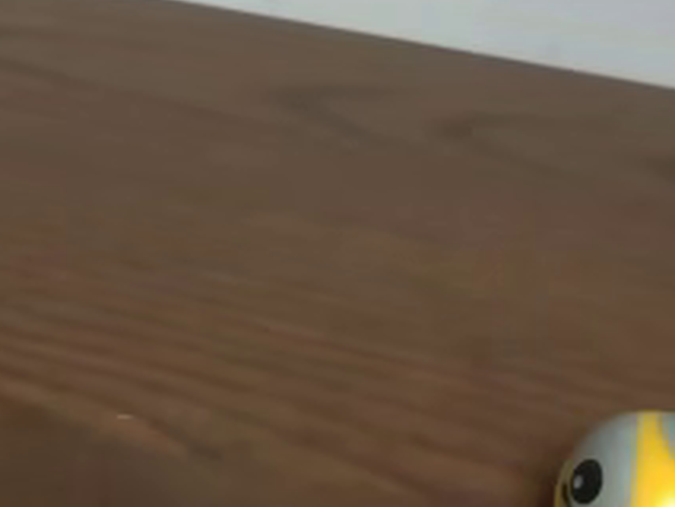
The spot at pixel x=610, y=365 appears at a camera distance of 400 millimetres.
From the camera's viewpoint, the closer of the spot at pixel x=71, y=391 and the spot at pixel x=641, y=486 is the spot at pixel x=641, y=486.
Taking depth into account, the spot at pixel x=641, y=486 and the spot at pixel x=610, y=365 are 125 millimetres apart.
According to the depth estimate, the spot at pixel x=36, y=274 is 388 millimetres from the camera.
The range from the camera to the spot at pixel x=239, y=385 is 358 millimetres.
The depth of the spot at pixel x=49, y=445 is 322 millimetres.
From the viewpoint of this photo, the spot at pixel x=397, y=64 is 587 millimetres away.
